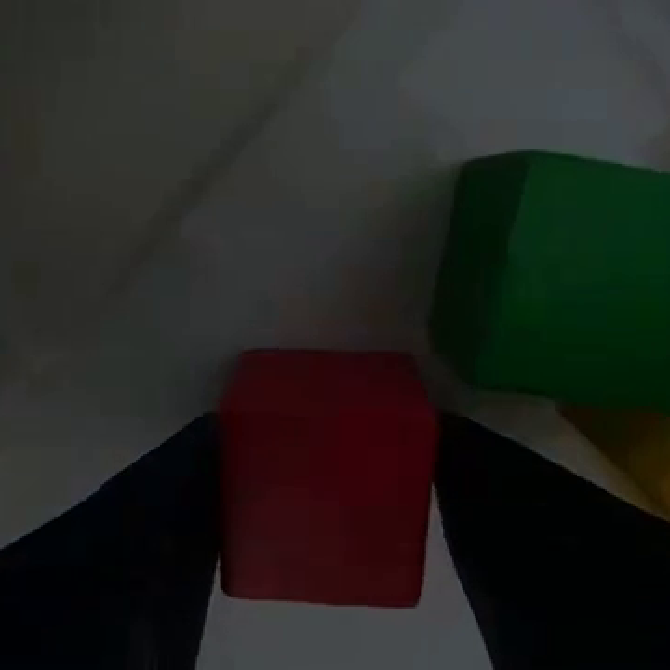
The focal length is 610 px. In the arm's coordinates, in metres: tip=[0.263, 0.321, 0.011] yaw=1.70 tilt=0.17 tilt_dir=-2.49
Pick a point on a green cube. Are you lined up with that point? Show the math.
Green cube: pixel (603, 252)
Where the gripper would land: (339, 445)
Gap right in the picture ~ 0.031 m
Gap up in the picture ~ 0.037 m
Picture right, in the arm's axes = (cos(yaw), sin(yaw)) = (cos(1.70), sin(1.70)) = (-0.129, 0.992)
Picture up, in the arm's axes = (-sin(yaw), cos(yaw)) = (-0.992, -0.129)
Move = gap right * picture right + gap up * picture up = 0.031 * (-0.129, 0.992) + 0.037 * (-0.992, -0.129) = (-0.041, 0.026) m
New position = tip + move = (0.263, 0.321) + (-0.041, 0.026) = (0.222, 0.347) m
Distance to move = sqrt((-0.041)**2 + 0.026**2) = 0.049 m
Lined up (within 0.02 m)? 0.049 >= 0.02, so no
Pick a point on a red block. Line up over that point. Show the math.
Red block: pixel (326, 421)
Where the gripper would land: (339, 445)
Gap right in the picture ~ -0.001 m
Gap up in the picture ~ 0.014 m
Picture right, in the arm's axes = (cos(yaw), sin(yaw)) = (cos(1.70), sin(1.70)) = (-0.129, 0.992)
Picture up, in the arm's axes = (-sin(yaw), cos(yaw)) = (-0.992, -0.129)
Move = gap right * picture right + gap up * picture up = -0.001 * (-0.129, 0.992) + 0.014 * (-0.992, -0.129) = (-0.014, -0.003) m
New position = tip + move = (0.263, 0.321) + (-0.014, -0.003) = (0.249, 0.318) m
Distance to move = sqrt((-0.014)**2 + (-0.003)**2) = 0.014 m
Lined up to begin with (within 0.02 m)? 0.014 < 0.02, so yes
